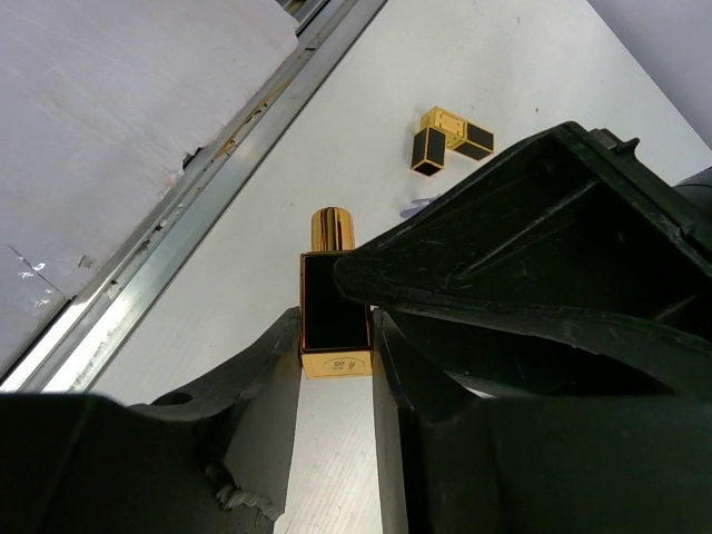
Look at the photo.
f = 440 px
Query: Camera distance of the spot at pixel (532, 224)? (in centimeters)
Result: 12.8 cm
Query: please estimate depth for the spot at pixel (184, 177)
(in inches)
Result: 12.2 in
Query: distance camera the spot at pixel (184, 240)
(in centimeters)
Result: 30.0 cm
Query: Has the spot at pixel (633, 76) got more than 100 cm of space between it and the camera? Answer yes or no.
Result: No
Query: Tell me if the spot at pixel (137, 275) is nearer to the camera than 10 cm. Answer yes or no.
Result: No
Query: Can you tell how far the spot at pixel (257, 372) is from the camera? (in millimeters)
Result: 92 mm
